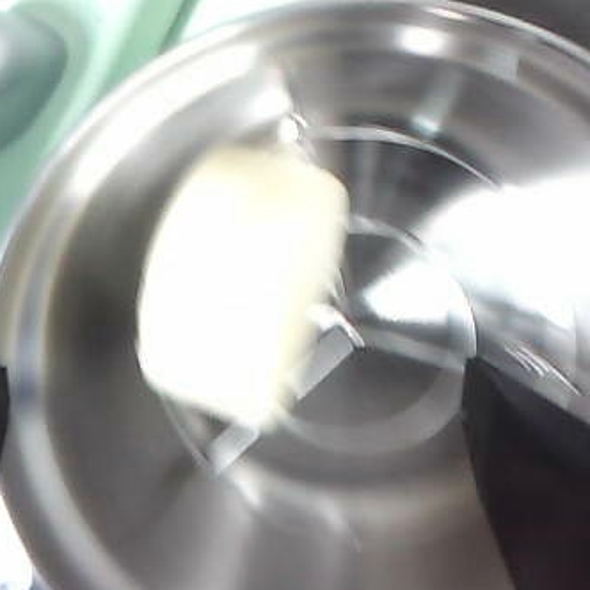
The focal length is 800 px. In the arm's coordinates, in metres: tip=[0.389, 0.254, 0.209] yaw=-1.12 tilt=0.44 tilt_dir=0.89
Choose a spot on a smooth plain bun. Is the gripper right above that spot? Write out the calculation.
Smooth plain bun: pixel (239, 278)
Where the gripper would land: (287, 332)
Gap right in the image ≈ -0.010 m
Gap up in the image ≈ 0.012 m
Image right, in the arm's axes = (cos(yaw), sin(yaw)) = (cos(-1.12), sin(-1.12)) = (0.436, -0.900)
Image up, in the arm's axes = (-sin(yaw), cos(yaw)) = (0.900, 0.436)
Move = gap right × image right + gap up × image up = -0.010 × (0.436, -0.900) + 0.012 × (0.900, 0.436) = (0.006, 0.014) m
Target = tip + move = (0.389, 0.254) + (0.006, 0.014) = (0.395, 0.268) m
Length of the move = √(0.006² + 0.014²) = 0.015 m
Lined up (within 0.02 m)? 0.015 < 0.02, so yes
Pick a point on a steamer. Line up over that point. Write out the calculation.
Steamer: pixel (363, 324)
Where the gripper would land: (287, 332)
Gap right in the image ≈ 0.016 m
Gap up in the image ≈ -0.001 m
Image right, in the arm's axes = (cos(yaw), sin(yaw)) = (cos(-1.12), sin(-1.12)) = (0.436, -0.900)
Image up, in the arm's axes = (-sin(yaw), cos(yaw)) = (0.900, 0.436)
Move = gap right × image right + gap up × image up = 0.016 × (0.436, -0.900) + (-0.001) × (0.900, 0.436) = (0.006, -0.015) m
Target = tip + move = (0.389, 0.254) + (0.006, -0.015) = (0.395, 0.239) m
Length of the move = √(0.006² + (-0.015)²) = 0.016 m
Lined up before moving (within 0.02 m)? 0.016 < 0.02, so yes
